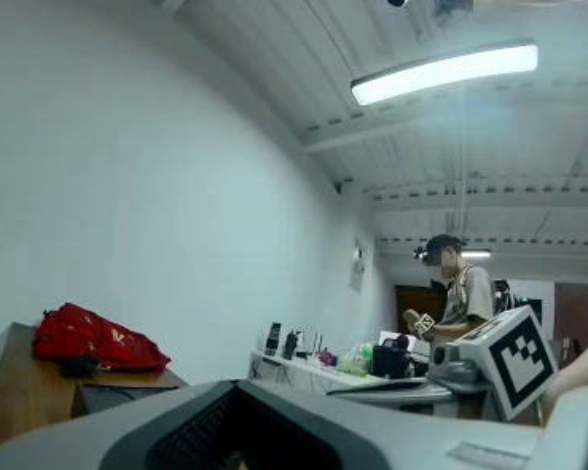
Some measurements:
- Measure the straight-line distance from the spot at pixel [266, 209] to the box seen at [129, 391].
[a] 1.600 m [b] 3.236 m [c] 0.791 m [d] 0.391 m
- [a] 1.600 m
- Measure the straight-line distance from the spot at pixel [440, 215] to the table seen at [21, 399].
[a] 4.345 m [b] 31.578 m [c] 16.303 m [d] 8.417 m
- [a] 4.345 m
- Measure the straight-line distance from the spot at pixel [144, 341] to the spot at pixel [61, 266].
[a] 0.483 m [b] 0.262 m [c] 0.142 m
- [a] 0.483 m
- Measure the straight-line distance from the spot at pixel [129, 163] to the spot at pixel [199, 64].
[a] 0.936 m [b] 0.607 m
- [a] 0.936 m
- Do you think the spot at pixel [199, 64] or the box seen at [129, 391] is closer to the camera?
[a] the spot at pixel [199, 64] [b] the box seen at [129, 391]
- [b] the box seen at [129, 391]
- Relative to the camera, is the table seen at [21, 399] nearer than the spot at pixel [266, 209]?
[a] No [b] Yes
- [b] Yes
